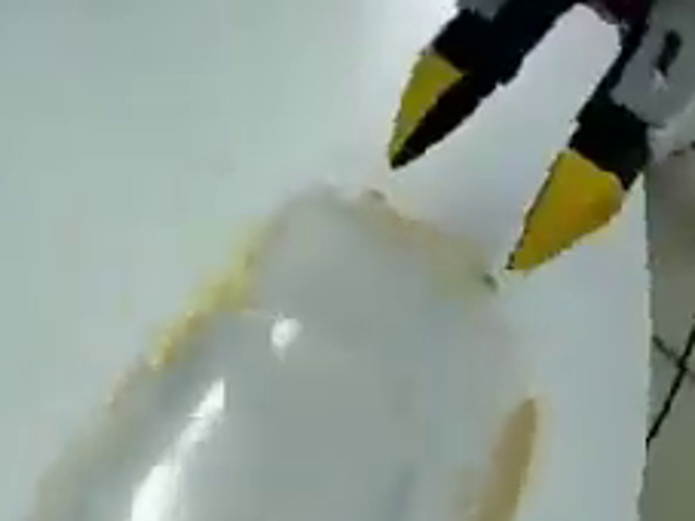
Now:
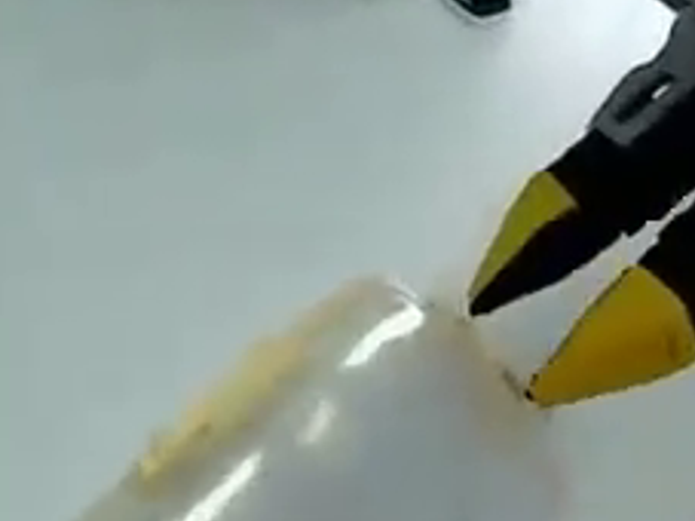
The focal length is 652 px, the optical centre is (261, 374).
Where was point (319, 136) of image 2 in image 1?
[217, 82]
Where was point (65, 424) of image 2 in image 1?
[25, 380]
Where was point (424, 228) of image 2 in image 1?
[329, 153]
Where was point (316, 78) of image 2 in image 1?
[206, 29]
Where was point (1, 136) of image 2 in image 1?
out of view
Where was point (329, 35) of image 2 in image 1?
out of view
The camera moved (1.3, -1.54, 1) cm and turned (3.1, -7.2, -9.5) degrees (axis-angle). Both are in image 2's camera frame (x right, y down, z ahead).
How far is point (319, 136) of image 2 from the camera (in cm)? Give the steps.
Same point in image 1: (217, 82)
Lens distortion: too large to triangulate
Estimated depth: about 35.4 cm
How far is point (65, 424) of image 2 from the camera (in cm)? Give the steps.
Same point in image 1: (25, 380)
Lens distortion: too large to triangulate
Estimated depth: about 22.8 cm
